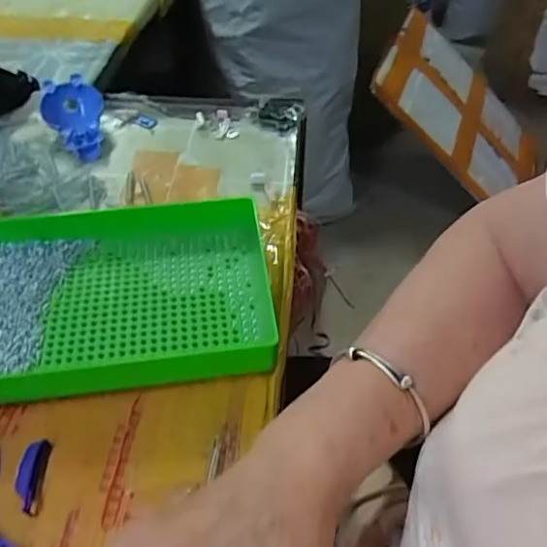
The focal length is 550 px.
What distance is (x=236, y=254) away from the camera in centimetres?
43.2

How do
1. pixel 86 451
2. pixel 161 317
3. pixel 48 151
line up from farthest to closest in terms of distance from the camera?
pixel 48 151 > pixel 161 317 > pixel 86 451

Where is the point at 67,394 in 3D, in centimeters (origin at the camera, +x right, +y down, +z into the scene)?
(-13.0, 7.6, 34.6)

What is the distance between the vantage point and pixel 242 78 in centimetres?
114.0

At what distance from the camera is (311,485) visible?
0.781 feet

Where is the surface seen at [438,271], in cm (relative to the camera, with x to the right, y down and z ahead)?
(10.1, -0.1, 33.3)

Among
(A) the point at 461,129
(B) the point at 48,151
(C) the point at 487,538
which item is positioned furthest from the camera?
(A) the point at 461,129

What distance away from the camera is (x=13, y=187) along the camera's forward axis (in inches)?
18.74

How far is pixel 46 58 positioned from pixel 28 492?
2.051 ft

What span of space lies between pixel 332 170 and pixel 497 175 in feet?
1.446

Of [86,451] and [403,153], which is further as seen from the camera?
[403,153]

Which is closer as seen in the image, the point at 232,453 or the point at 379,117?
the point at 232,453

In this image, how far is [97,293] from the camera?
15.82 inches

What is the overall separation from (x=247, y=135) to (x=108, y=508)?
1.239ft

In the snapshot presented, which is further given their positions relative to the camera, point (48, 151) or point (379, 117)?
point (379, 117)

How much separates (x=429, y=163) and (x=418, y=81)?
0.993 ft

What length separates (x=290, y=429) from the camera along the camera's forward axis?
26.2cm

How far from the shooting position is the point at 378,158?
1563 millimetres

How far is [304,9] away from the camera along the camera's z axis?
105.3cm

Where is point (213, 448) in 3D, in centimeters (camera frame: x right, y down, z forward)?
(-3.7, 10.8, 33.6)

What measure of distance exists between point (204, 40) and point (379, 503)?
99.8 centimetres

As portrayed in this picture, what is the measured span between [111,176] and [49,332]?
0.615 feet

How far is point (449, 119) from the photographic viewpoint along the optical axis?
4.671 feet
